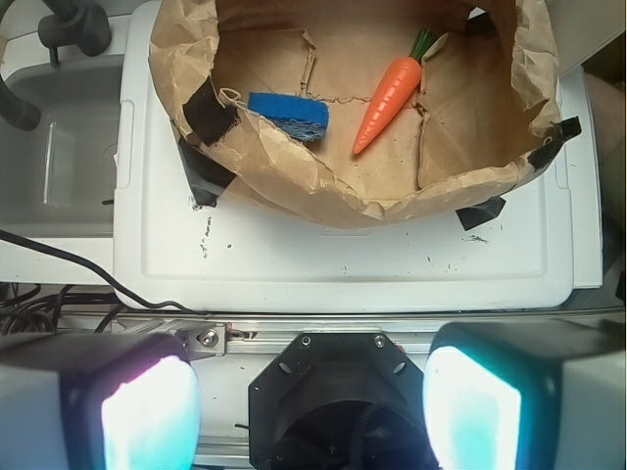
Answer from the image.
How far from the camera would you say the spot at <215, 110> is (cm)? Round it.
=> 17 centimeters.
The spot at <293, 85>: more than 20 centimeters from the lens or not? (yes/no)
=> Yes.
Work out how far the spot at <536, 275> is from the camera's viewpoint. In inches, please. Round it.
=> 11 inches.
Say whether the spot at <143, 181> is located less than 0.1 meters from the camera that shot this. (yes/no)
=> No.
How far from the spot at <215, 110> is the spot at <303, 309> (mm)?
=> 180 millimeters.
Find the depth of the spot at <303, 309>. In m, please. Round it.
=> 0.28 meters.
